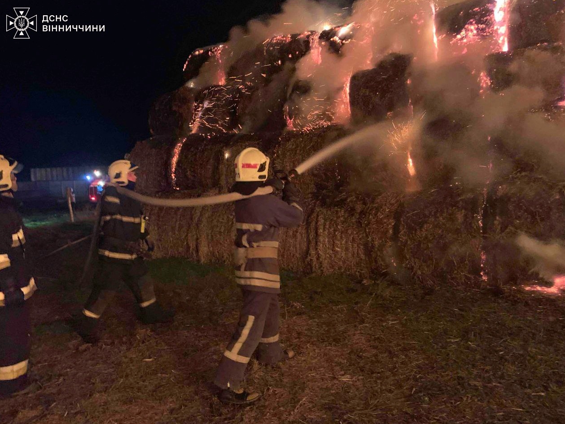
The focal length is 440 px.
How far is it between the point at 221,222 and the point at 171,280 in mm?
1581

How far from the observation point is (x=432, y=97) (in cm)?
734

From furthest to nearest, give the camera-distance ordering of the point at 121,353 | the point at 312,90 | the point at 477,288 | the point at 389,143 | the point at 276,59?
the point at 276,59
the point at 312,90
the point at 389,143
the point at 477,288
the point at 121,353

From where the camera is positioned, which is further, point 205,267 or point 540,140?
point 205,267

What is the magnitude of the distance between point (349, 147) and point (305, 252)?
2098 millimetres

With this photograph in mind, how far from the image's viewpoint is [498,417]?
3395mm

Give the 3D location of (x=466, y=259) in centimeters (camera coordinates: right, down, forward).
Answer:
(257, 67, 609)

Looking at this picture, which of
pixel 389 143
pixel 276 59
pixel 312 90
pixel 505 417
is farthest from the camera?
pixel 276 59

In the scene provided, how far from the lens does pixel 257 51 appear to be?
12.8 metres

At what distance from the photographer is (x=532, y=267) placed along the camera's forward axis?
5743 mm

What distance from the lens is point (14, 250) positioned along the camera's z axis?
164 inches

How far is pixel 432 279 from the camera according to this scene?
251 inches

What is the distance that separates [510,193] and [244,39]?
1057 cm

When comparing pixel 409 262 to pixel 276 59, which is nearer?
pixel 409 262

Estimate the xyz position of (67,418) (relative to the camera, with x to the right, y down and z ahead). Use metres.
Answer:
(-1.80, 1.73, 3.66)

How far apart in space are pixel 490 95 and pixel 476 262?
8.81 ft

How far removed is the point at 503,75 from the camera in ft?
22.0

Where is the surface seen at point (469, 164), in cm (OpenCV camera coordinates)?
(290, -73, 676)

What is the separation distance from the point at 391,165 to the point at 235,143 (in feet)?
11.9

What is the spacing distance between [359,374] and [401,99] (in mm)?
5415

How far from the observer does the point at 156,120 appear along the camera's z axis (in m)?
13.0

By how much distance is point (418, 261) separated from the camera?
6.47m

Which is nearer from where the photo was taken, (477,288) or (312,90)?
(477,288)
